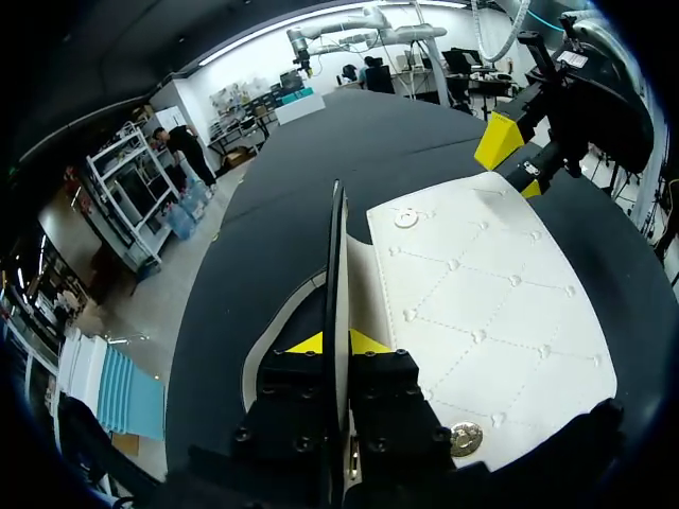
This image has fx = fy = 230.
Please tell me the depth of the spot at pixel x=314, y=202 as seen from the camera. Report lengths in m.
0.357
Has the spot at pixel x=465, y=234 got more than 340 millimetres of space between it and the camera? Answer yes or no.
No.
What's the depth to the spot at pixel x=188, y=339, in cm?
23.2
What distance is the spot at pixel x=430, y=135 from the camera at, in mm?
426
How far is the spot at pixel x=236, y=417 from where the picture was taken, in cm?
14.9
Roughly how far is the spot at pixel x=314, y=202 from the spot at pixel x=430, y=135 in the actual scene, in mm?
311
